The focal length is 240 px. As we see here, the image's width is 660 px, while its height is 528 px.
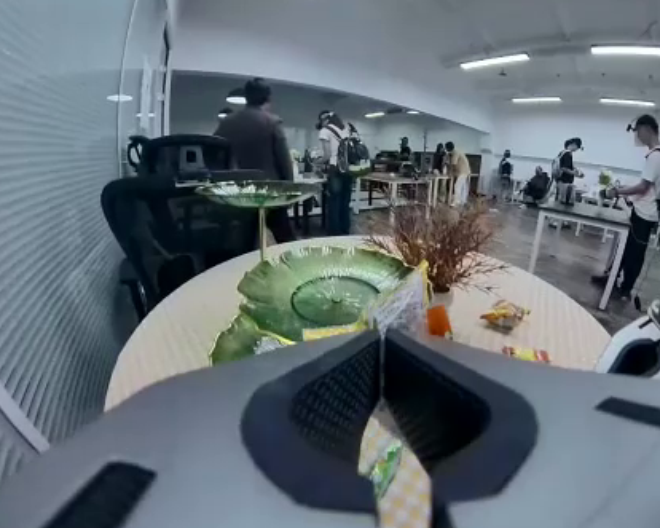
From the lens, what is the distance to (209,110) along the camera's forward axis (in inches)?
118.99

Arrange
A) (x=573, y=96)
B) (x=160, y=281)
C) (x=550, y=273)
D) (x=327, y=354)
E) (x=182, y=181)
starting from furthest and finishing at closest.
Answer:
1. (x=573, y=96)
2. (x=550, y=273)
3. (x=160, y=281)
4. (x=182, y=181)
5. (x=327, y=354)

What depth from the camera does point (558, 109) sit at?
10.253 ft

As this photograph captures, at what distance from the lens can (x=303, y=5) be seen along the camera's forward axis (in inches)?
89.22

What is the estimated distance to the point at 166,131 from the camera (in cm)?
250.3

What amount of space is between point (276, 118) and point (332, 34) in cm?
286.9

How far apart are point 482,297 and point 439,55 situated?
16.536 feet

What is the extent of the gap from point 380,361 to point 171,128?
12.722 ft

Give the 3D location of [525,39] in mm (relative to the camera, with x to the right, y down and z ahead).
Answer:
(3119, -3669, 2040)

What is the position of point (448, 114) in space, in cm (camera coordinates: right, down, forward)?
(254.9, -328.3, 419.3)

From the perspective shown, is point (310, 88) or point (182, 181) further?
point (310, 88)

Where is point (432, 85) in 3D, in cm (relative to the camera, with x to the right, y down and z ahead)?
(199.6, -362.8, 373.8)

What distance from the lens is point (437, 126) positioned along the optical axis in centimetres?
449.7

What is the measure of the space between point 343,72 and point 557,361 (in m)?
4.328

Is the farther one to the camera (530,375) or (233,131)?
(233,131)

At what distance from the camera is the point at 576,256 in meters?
2.146

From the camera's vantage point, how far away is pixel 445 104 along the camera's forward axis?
407.3 cm

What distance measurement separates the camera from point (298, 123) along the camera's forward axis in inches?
154.31

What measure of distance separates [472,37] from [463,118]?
2.052 metres

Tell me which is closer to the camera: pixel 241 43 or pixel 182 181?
pixel 182 181

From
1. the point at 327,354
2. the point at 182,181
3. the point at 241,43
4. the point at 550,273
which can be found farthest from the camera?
the point at 241,43

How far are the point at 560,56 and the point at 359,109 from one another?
13.595 ft

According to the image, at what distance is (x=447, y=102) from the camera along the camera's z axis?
4069 millimetres
